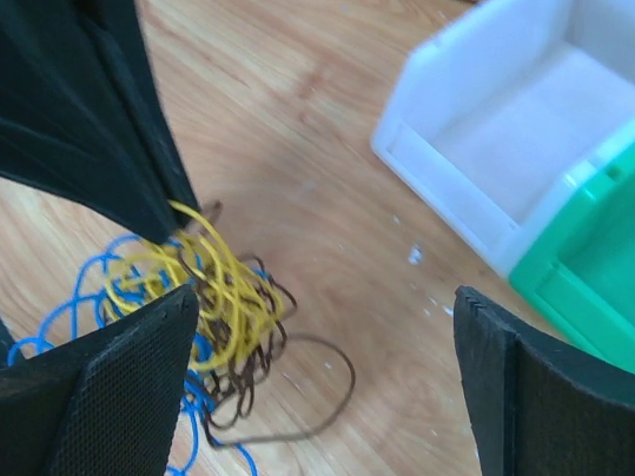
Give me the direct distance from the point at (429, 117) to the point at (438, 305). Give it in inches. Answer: 4.7 inches
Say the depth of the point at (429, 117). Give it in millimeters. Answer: 322 millimeters
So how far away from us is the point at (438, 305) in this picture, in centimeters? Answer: 30.0 centimeters
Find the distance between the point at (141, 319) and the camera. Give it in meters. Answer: 0.117 meters
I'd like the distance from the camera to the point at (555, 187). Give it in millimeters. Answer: 236 millimeters
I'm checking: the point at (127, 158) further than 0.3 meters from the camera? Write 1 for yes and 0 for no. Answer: 0
